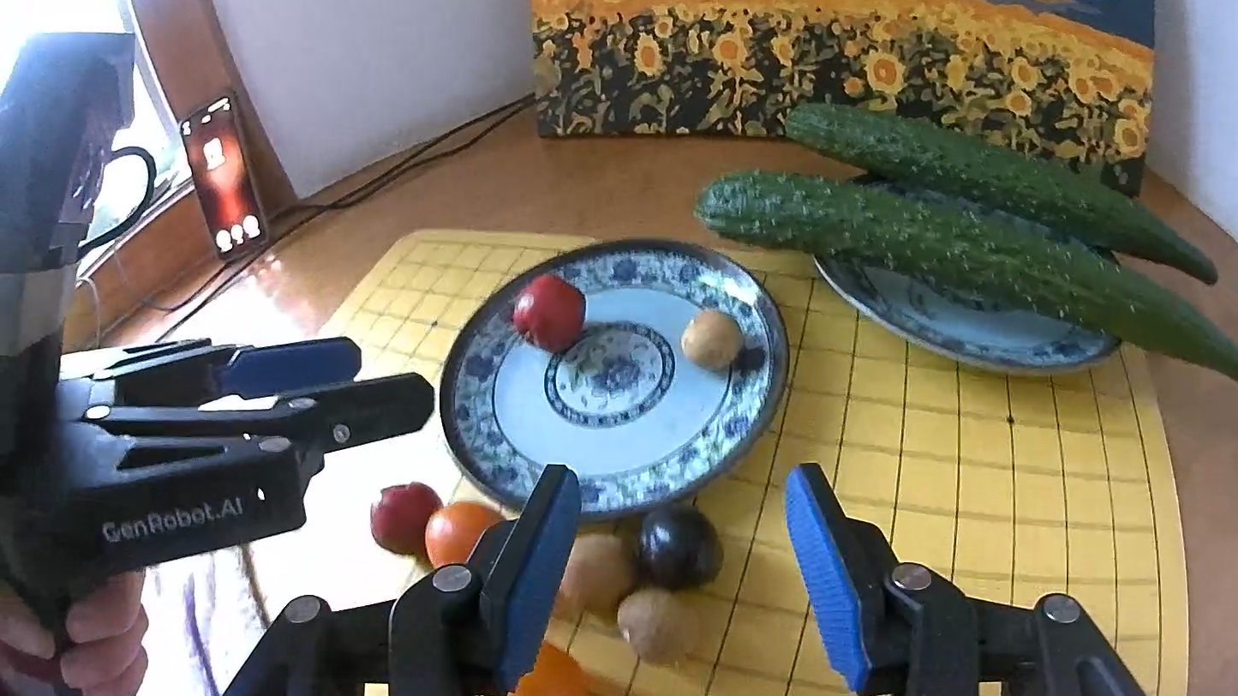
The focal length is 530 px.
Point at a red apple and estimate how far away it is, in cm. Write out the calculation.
Location: (549, 311)
Edge pixels: (520, 292), (580, 334)
Apparent span = √((580 − 520)² + (334 − 292)²) = 73 px
Physical span ≈ 3.2 cm
Depth = focal length × physical span ÷ apparent span = 530 × 3.2 ÷ 73 = 23.2 cm
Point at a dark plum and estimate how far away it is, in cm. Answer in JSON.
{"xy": [679, 546], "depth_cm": 14.5}
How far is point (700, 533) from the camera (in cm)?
14.7
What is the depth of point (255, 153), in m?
0.373
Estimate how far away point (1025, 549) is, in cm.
14.8
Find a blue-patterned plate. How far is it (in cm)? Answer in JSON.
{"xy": [480, 399], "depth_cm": 21.6}
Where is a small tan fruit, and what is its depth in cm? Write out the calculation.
Location: (709, 337)
Edge pixels: (685, 327), (740, 354)
Apparent span = √((740 − 685)² + (354 − 327)²) = 61 px
Physical span ≈ 2.4 cm
Depth = focal length × physical span ÷ apparent span = 530 × 2.4 ÷ 61 = 20.9 cm
